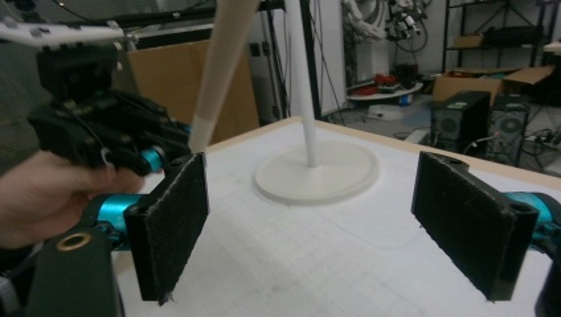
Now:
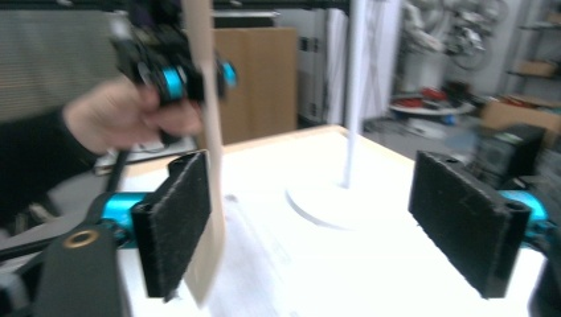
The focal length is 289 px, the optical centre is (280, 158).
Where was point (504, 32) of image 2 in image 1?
[436, 12]
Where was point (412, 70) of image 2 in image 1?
[362, 60]
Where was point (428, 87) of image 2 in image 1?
[379, 74]
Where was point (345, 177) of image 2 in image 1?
[310, 159]
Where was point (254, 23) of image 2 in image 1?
[201, 36]
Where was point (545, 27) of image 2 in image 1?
[467, 3]
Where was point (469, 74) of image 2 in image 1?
[414, 56]
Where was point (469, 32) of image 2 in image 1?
[408, 17]
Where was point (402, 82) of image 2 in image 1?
[356, 73]
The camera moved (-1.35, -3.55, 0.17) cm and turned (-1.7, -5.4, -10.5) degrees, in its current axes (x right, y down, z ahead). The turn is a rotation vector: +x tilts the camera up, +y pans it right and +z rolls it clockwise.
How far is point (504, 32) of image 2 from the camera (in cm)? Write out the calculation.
Match in image 1: (436, 12)
Lens distortion: small
With the camera's turn undone = (436, 12) rotated by (1.7, 5.4, 10.5) degrees = (503, 28)
Parallax in y = 28 − 32 = -4 px, too small to triangulate
Depth ≈ 270.1 cm
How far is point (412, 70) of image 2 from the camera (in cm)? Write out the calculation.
Match in image 1: (362, 60)
Lens distortion: small
With the camera's turn undone = (362, 60) rotated by (1.7, 5.4, 10.5) degrees = (412, 67)
Parallax in y = 67 − 70 = -3 px, too small to triangulate
Depth ≈ 291.0 cm
